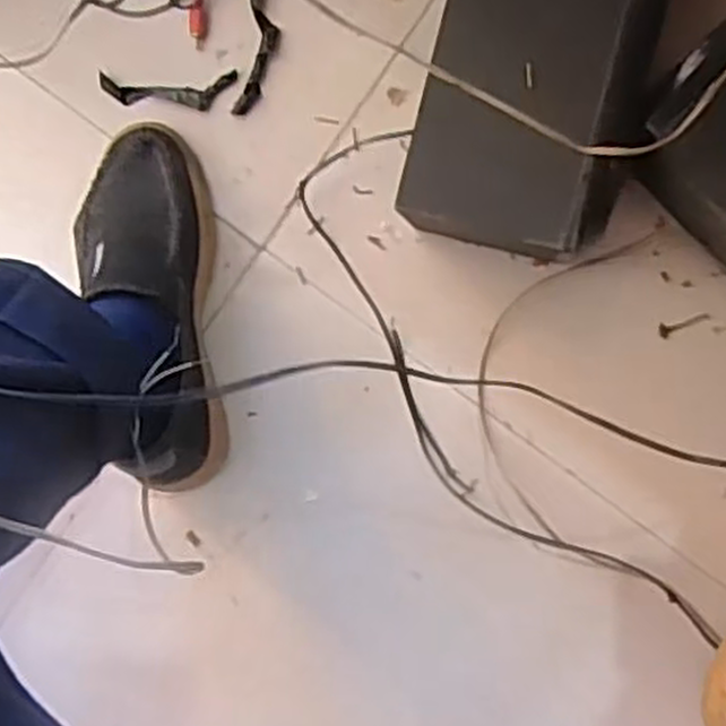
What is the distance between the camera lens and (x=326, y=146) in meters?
0.68

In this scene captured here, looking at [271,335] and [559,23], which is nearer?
[559,23]

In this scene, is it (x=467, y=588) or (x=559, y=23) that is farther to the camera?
(x=467, y=588)

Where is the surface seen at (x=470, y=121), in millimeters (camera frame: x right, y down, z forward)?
(65, -144, 538)

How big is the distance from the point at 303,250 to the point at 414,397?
138mm

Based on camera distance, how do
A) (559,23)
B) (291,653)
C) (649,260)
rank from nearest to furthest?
(559,23) → (649,260) → (291,653)

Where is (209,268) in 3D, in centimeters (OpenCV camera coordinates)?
(-11.5, -7.1, 68.6)

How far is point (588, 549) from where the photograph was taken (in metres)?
0.66

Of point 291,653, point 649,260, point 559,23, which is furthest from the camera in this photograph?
point 291,653

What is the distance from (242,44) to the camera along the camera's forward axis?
671 millimetres

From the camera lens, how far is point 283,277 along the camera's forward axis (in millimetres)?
684

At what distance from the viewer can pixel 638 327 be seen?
64.8 centimetres

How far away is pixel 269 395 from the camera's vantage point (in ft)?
2.27

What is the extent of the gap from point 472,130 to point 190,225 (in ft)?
0.77

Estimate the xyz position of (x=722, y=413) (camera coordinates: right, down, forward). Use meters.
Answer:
(0.257, 0.036, 0.643)

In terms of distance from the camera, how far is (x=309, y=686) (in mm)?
707

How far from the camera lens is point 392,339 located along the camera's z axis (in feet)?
2.20

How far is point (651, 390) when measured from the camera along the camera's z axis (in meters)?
0.65

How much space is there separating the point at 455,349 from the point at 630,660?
261 mm

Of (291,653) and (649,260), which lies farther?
(291,653)

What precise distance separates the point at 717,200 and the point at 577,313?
5.82 inches

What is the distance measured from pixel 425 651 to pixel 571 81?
421 mm

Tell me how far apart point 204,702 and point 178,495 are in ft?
0.56
